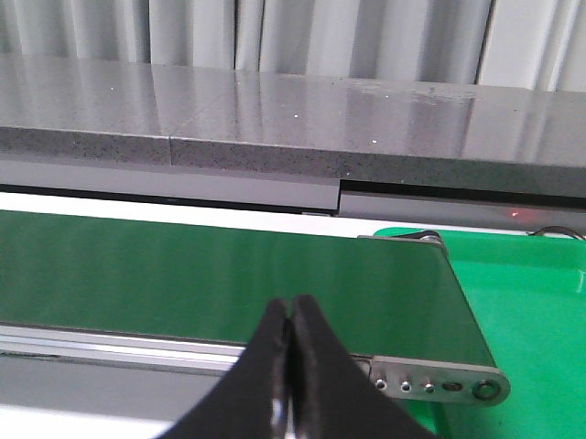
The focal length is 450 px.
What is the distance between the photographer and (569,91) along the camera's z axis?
93.0cm

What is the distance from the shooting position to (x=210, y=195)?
57.6 cm

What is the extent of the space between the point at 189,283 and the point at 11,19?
38.90 inches

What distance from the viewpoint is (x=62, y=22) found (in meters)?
0.98

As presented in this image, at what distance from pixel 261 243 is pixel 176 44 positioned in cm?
74.4

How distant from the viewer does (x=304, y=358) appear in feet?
0.28

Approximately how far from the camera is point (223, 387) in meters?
0.07

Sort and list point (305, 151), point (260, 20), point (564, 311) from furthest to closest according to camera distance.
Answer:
point (260, 20)
point (305, 151)
point (564, 311)

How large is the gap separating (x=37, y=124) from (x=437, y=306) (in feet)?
1.70

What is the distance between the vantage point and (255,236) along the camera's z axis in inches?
15.20

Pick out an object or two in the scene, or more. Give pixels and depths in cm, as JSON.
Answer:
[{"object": "green bin", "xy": [531, 312], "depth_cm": 41.0}]

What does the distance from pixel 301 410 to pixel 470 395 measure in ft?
0.72

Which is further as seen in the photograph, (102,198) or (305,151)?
(102,198)

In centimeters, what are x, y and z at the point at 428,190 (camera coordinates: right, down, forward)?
(16.3, -2.4, 55.7)

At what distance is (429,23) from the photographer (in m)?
0.94

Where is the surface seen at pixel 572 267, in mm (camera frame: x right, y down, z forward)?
(287, 60, 471)

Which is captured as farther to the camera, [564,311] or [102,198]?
[102,198]

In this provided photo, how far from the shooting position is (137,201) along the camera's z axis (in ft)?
1.93
